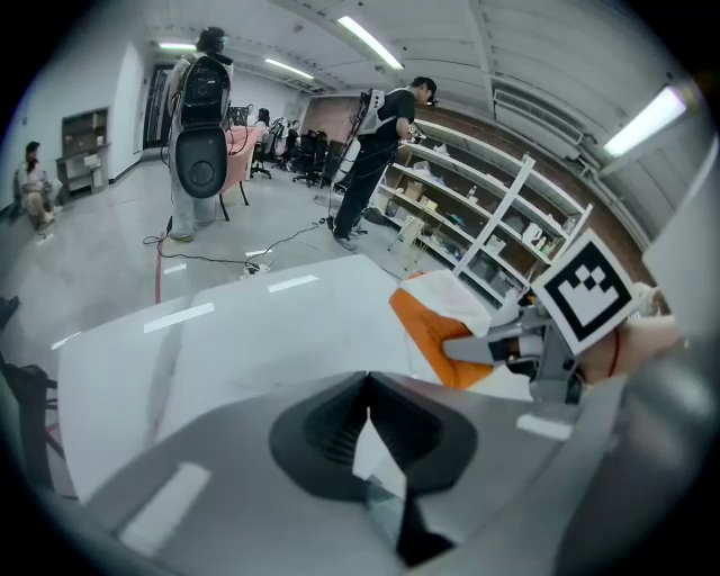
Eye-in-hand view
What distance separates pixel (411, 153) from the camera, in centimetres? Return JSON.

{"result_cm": 268.0}

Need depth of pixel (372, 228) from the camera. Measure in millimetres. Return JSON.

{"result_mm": 2474}

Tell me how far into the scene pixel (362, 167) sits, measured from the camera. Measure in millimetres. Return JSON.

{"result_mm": 1232}

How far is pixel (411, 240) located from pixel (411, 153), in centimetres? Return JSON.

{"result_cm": 183.6}

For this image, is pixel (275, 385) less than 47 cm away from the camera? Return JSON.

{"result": true}

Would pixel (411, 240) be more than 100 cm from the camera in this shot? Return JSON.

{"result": true}

